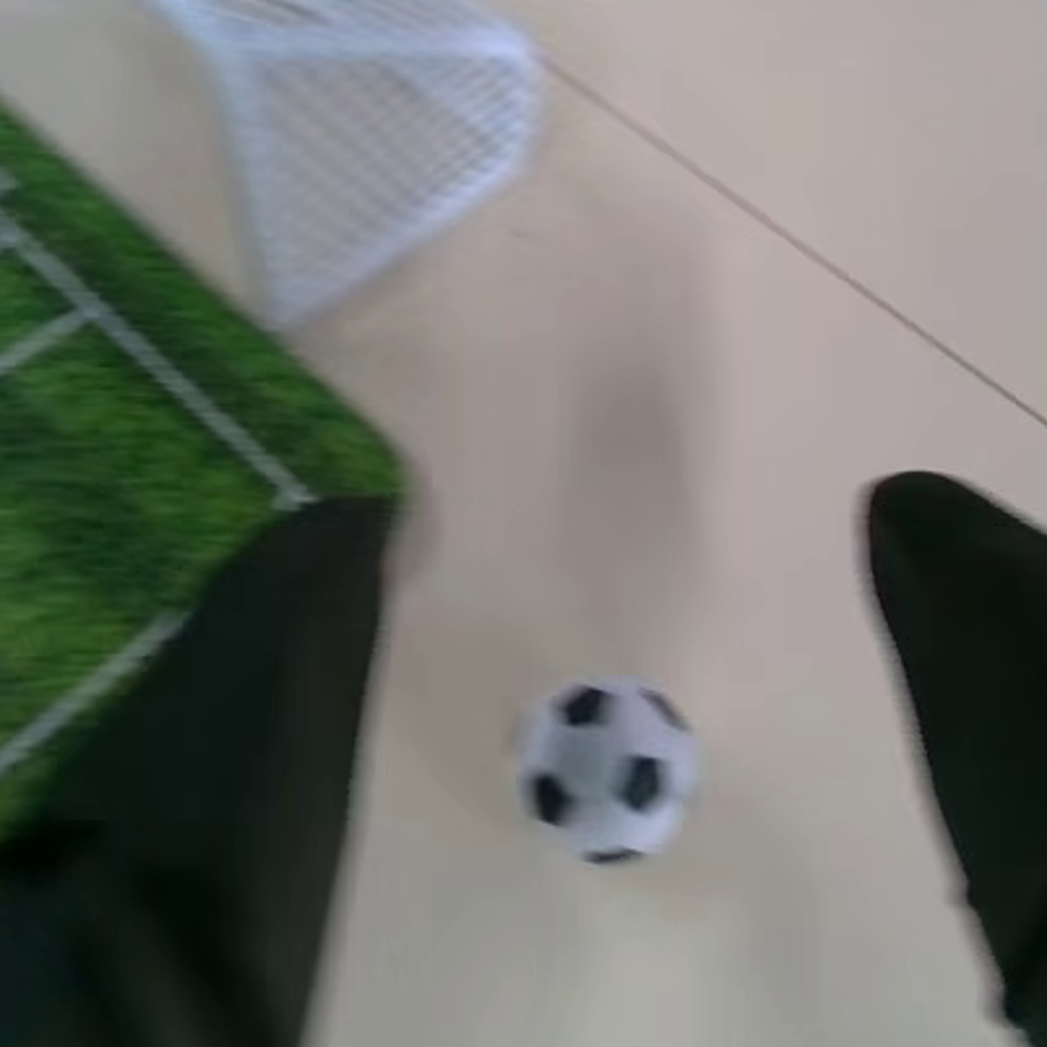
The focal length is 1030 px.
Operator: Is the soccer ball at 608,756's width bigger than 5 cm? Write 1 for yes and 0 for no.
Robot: 0
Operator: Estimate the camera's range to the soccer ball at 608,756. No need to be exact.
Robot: 0.13 m.
